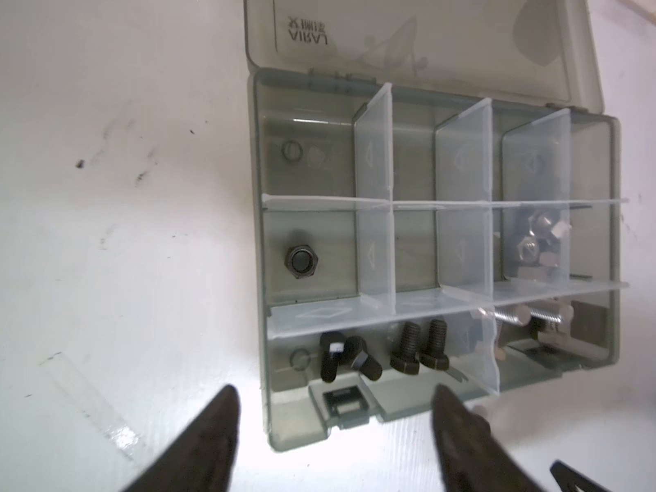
What depth does the camera see the translucent grey plastic organizer case at (293, 426) at? Roughly is fine.
=> 169 millimetres
So how far is the translucent grey plastic organizer case at (293, 426) from point (81, 425)? Roughly is fine.
=> 128 millimetres
Of the two, point (81, 425) and point (556, 388), which is closest to the camera?
=> point (81, 425)
